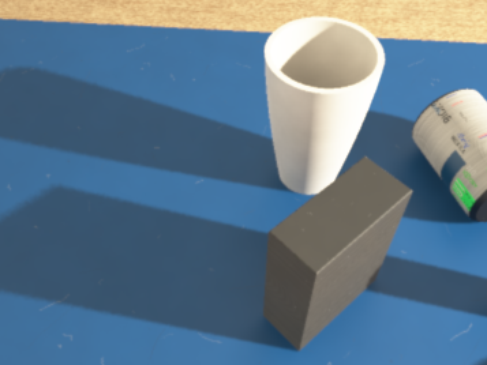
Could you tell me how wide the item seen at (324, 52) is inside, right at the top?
0.083m
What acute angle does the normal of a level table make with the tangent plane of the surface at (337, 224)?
90 degrees
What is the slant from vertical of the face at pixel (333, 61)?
5 degrees
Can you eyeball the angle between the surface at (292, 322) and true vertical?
0 degrees
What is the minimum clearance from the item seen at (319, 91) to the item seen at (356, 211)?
0.048m
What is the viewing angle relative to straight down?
38 degrees
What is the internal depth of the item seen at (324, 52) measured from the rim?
0.143m
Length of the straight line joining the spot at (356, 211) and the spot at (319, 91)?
0.098m
